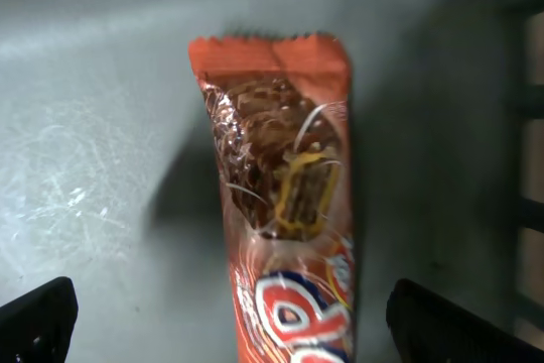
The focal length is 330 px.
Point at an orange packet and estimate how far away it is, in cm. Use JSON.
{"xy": [273, 84], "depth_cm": 9.9}
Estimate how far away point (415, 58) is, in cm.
11.1
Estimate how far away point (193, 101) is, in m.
0.11
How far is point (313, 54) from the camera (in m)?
0.10
